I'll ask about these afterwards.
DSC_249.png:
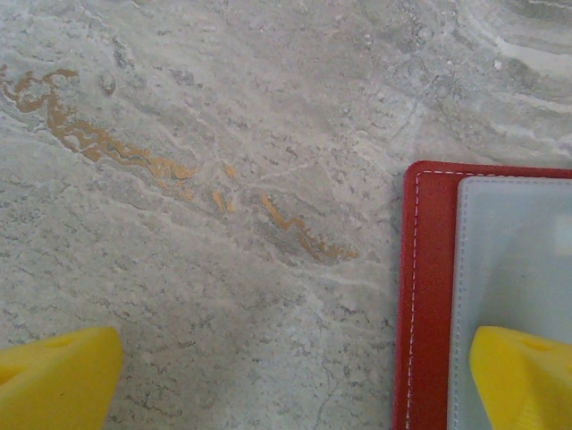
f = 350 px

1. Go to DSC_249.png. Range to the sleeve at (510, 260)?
Approx. 4 inches
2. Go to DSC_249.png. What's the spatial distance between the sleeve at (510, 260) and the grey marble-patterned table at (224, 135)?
Approx. 4 inches
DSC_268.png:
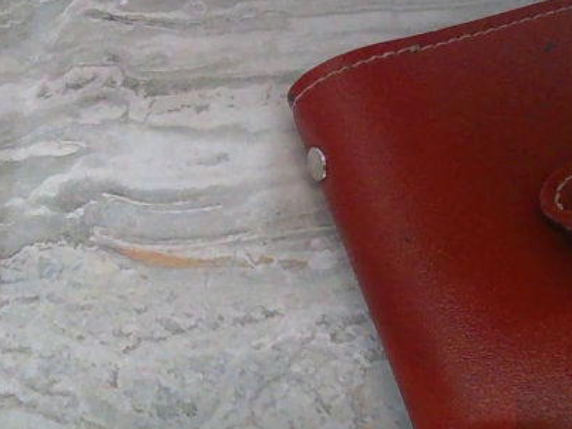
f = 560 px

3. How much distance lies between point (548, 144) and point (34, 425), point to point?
Approx. 4 inches
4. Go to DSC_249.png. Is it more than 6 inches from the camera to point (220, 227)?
Nope
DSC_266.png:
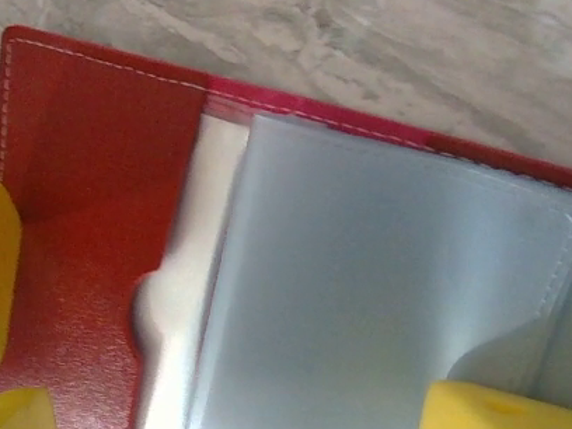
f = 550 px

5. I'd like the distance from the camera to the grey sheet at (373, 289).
Approx. 4 inches
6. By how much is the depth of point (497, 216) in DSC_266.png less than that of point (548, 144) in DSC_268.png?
1 inch
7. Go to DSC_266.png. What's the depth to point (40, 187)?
Approx. 5 inches
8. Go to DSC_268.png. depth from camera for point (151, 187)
Approx. 5 inches
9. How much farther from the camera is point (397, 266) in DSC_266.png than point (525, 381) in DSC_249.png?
1 inch
